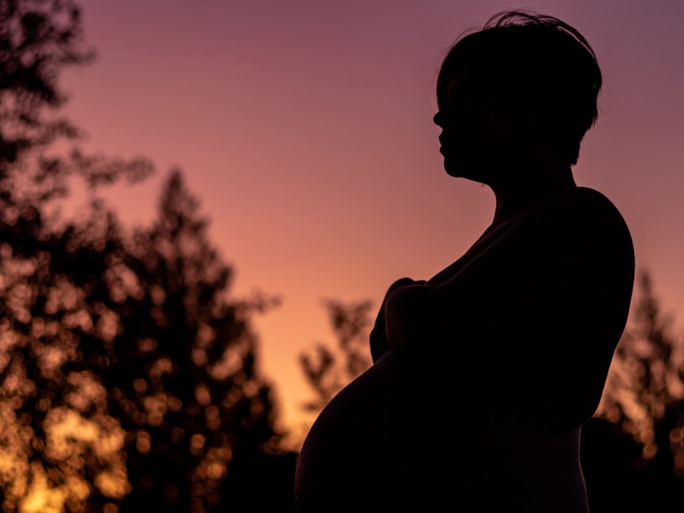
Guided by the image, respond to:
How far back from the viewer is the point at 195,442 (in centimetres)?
2538

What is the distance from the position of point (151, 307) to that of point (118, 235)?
19.3 ft

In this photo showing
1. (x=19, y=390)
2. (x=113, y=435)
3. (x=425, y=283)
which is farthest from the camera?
(x=113, y=435)

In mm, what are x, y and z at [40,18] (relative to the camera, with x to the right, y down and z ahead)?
(-4938, -3905, 14831)

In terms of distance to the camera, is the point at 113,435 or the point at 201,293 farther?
the point at 201,293

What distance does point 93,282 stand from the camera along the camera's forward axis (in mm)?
14415

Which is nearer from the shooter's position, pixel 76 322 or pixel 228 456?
pixel 76 322

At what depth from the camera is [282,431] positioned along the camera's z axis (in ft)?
89.3

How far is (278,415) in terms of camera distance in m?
27.2

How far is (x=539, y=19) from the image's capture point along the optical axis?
2.33 meters

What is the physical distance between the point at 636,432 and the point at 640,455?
898cm

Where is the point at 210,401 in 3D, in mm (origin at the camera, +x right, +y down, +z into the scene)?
(-3799, 4199, 26149)

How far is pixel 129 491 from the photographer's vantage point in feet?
78.6

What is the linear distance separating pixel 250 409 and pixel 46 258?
43.4 ft

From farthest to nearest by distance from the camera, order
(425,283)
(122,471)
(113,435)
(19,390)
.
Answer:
(122,471) > (113,435) > (19,390) > (425,283)

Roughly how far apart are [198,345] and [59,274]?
12084 millimetres

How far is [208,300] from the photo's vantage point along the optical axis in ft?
86.8

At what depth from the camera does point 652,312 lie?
30697mm

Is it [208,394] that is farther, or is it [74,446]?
[208,394]

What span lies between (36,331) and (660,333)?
2262 cm

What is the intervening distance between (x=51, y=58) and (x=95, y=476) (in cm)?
728

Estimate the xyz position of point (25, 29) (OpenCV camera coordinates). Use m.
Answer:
(-5.16, -3.70, 14.78)

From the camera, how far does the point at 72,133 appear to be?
49.4 ft
